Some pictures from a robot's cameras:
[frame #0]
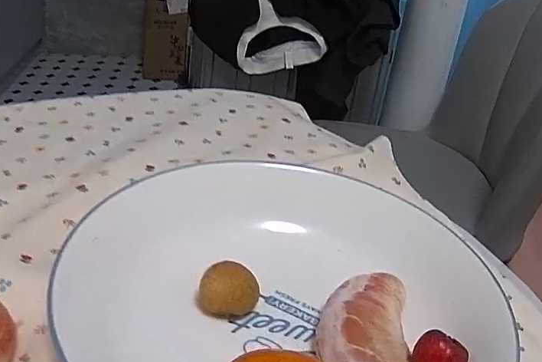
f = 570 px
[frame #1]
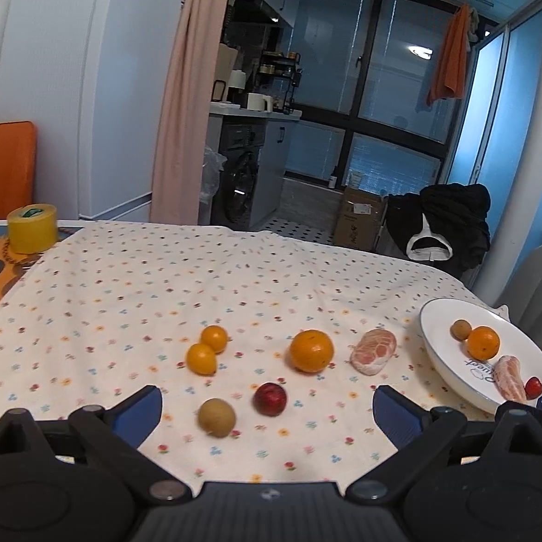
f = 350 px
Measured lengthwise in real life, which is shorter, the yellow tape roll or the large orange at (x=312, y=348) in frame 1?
the large orange
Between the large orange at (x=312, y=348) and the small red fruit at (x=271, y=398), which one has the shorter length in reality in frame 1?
the small red fruit
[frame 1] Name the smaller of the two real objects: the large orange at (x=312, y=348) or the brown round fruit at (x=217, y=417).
the brown round fruit
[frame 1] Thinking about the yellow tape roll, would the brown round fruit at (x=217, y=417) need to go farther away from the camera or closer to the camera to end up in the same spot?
farther
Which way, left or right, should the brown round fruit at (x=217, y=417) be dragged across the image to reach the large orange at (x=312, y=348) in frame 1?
right
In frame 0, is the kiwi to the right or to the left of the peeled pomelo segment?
left
